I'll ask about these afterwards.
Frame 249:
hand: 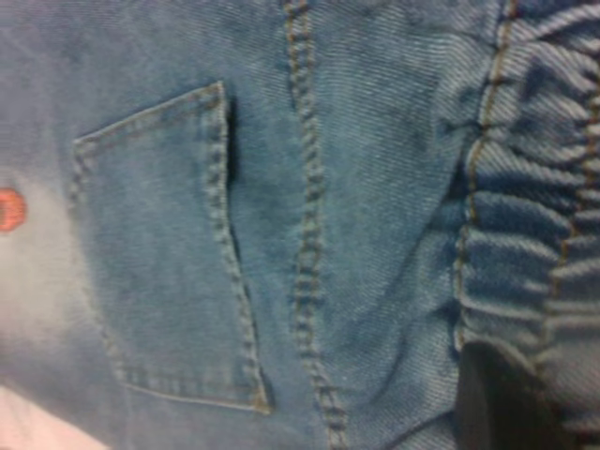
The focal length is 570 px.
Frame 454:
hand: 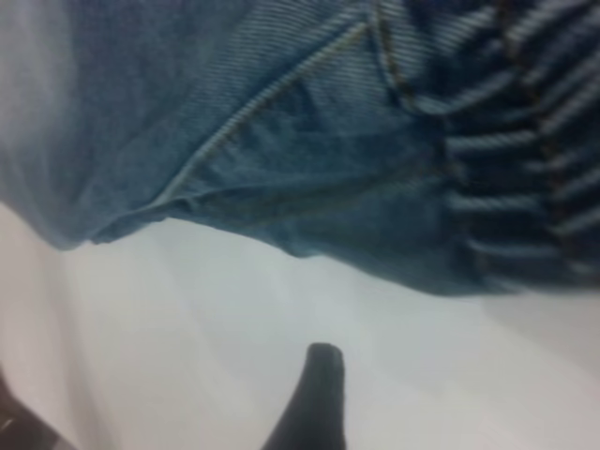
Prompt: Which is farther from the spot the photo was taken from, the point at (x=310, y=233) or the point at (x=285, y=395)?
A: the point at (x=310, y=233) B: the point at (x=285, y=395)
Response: B

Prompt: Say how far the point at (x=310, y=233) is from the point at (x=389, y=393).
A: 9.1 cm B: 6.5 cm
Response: B

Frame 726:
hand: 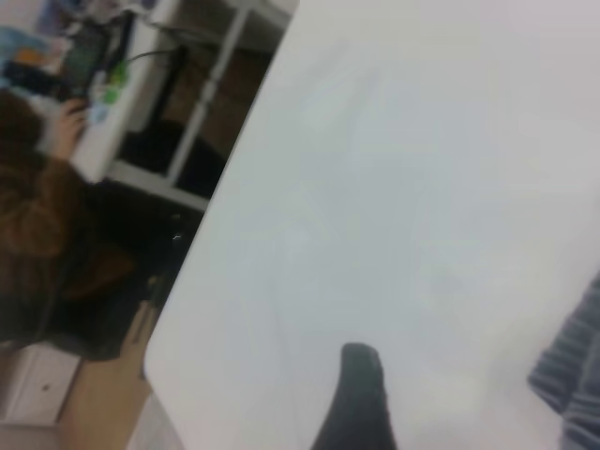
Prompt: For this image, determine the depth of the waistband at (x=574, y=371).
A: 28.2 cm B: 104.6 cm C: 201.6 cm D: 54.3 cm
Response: A

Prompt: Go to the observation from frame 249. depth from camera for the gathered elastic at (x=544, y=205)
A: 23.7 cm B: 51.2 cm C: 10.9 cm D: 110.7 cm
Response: C

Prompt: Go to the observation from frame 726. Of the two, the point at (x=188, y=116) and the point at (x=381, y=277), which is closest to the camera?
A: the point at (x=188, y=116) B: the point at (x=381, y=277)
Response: B

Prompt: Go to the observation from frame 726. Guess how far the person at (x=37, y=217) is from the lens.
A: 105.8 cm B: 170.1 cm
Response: B

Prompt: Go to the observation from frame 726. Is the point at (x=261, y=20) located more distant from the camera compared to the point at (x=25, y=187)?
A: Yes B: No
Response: B

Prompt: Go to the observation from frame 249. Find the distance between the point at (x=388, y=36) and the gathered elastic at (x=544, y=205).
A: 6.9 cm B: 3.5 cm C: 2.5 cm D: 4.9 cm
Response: D

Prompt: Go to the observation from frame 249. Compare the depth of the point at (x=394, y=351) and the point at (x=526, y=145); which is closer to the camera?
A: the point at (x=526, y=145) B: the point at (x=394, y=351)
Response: A

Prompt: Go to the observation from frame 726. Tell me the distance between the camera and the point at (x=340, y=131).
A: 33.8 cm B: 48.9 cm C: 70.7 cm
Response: B

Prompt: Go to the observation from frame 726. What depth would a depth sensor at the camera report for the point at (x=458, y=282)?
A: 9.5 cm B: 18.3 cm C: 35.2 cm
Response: C

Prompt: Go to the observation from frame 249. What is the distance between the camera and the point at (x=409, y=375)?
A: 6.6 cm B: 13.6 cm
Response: B

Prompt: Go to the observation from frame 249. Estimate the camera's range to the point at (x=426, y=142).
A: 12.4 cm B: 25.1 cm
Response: A

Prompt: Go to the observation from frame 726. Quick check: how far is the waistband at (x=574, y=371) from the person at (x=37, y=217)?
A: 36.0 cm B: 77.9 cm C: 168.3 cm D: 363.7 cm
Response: C

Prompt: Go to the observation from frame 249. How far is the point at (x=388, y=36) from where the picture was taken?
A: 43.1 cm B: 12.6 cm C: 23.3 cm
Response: B

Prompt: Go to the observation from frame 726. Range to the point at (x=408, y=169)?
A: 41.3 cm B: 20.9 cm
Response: A

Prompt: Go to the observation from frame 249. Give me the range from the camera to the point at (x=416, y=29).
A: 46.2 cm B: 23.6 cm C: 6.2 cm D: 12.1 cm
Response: D

